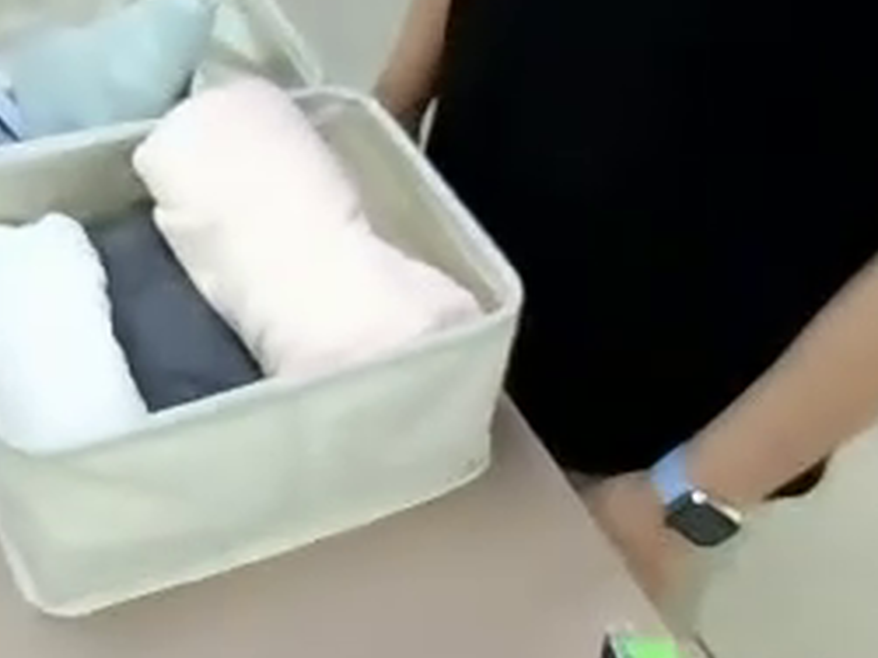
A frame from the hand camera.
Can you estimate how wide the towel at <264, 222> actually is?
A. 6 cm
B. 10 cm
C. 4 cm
B.
